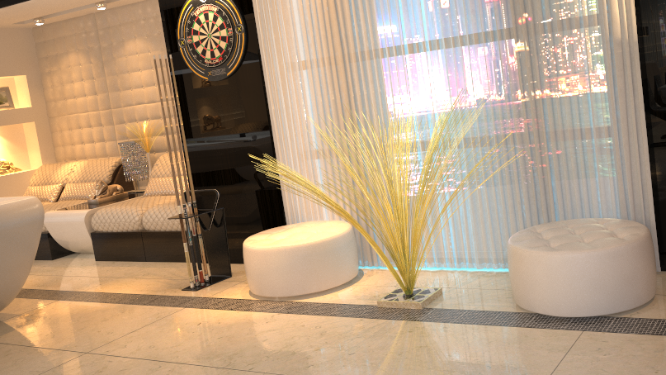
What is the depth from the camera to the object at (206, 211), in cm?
516.3
